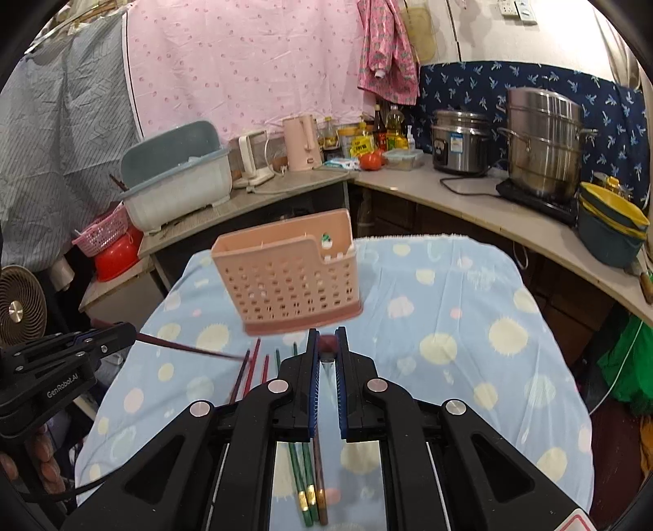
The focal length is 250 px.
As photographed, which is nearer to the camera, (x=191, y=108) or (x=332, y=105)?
(x=191, y=108)

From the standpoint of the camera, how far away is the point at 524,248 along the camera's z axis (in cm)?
48.9

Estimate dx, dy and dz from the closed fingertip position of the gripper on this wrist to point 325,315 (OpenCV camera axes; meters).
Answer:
(-0.006, 0.024, 0.238)

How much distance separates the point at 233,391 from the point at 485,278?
1.396ft

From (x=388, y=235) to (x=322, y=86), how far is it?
824 millimetres

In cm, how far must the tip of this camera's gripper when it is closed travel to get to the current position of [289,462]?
18.5

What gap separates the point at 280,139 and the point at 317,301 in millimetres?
975

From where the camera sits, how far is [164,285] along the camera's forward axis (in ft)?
2.41

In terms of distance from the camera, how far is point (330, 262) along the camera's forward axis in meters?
0.32

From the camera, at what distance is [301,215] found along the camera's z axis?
1.00m

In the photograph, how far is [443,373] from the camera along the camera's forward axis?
26.7 centimetres

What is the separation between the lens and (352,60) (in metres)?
0.99

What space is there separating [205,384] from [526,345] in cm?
44.9

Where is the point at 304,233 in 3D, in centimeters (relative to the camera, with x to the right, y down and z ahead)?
(-3.3, -5.8, 35.6)

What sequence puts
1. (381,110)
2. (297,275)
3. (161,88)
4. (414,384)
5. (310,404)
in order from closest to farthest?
1. (310,404)
2. (414,384)
3. (297,275)
4. (161,88)
5. (381,110)

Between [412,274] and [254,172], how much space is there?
0.76 m

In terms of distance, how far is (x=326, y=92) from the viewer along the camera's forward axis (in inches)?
40.91

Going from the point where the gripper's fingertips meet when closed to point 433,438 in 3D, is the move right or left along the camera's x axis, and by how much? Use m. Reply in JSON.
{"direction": "right", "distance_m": 0.030}

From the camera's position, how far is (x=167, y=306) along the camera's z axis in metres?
0.45

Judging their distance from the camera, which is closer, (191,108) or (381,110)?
(191,108)

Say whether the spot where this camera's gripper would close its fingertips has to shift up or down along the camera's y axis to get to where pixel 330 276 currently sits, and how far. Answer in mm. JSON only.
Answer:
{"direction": "up", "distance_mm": 34}

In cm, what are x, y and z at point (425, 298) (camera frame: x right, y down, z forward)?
(15.2, 3.7, 37.5)

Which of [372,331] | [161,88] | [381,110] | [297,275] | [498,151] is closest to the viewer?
[297,275]

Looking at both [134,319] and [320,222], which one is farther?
[134,319]

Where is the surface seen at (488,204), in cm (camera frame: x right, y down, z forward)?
(46.1, -20.2, 60.2)

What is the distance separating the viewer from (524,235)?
1.485 ft

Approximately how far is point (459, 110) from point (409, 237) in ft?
2.12
